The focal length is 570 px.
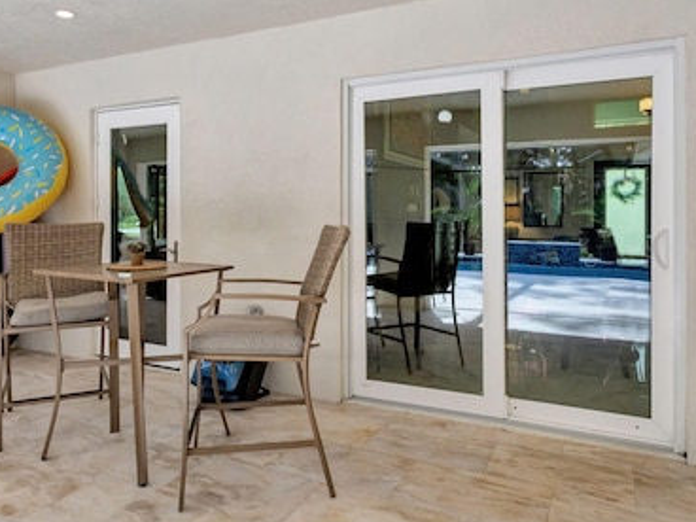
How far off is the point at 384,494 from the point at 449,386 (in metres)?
1.09

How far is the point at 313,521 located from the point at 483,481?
2.67ft

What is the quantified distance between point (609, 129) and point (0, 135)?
13.6ft

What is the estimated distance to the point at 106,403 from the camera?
11.9ft

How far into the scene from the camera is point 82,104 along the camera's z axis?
4.40 metres

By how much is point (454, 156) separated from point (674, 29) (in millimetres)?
1208

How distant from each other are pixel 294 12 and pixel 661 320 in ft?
8.65

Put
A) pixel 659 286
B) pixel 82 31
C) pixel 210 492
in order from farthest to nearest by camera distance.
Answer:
pixel 82 31
pixel 659 286
pixel 210 492

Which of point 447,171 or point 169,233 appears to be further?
point 169,233

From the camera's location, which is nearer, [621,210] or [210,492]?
[210,492]

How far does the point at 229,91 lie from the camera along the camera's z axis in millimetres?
3782

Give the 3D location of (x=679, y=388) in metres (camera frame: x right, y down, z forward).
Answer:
(1.60, 0.61, 2.88)

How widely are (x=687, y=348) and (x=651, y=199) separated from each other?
74 cm

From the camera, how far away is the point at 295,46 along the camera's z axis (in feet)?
11.6

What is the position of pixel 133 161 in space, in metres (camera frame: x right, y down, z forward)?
(-1.71, -0.79, 4.38)

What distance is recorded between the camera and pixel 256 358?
2.41 metres

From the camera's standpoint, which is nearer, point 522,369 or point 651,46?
point 651,46

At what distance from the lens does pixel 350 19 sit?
3377 mm

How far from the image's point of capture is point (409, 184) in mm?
3453

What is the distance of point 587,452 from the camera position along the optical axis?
115 inches

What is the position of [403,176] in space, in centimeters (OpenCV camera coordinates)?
(34, -52, 347)

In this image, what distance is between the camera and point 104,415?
3391 millimetres

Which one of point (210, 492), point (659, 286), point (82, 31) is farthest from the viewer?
point (82, 31)
